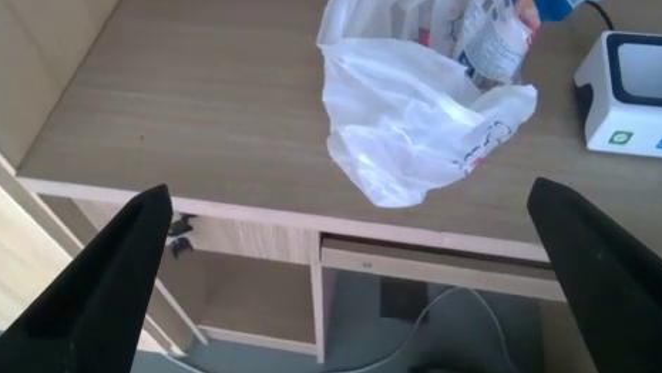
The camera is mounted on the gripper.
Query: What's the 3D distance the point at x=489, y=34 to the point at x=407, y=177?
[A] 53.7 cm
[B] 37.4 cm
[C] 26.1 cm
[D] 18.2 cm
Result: D
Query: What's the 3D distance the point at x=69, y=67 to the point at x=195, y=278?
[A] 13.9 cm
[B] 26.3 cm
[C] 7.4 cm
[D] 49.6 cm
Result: D
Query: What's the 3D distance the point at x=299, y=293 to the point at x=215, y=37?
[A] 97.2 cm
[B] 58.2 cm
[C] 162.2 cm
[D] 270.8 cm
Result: B
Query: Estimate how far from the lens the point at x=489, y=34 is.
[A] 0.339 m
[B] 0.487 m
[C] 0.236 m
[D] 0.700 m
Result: B
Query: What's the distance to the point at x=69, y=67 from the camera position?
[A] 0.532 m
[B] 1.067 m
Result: A
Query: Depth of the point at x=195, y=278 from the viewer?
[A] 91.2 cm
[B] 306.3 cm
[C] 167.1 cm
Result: A
